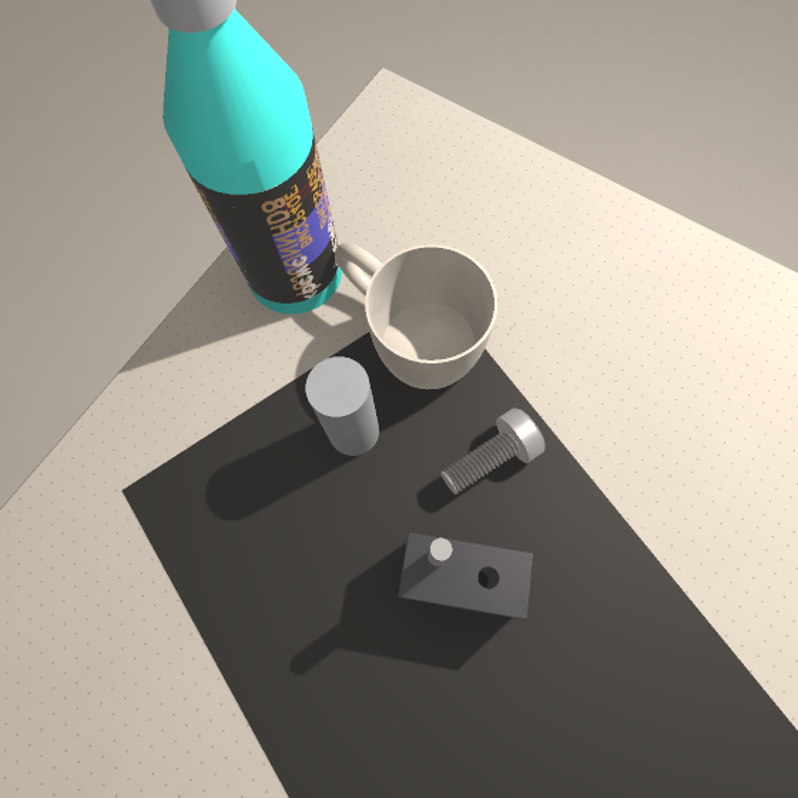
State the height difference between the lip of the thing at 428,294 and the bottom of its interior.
55 mm.
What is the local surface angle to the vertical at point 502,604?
90 degrees.
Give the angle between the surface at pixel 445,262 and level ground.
88 degrees.
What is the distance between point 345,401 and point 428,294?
124 mm.
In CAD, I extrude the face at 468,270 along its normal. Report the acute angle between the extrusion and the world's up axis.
89 degrees.
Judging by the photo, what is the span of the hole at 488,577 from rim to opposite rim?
10 mm.
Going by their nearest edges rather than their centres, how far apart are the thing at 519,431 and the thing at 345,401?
43 mm.
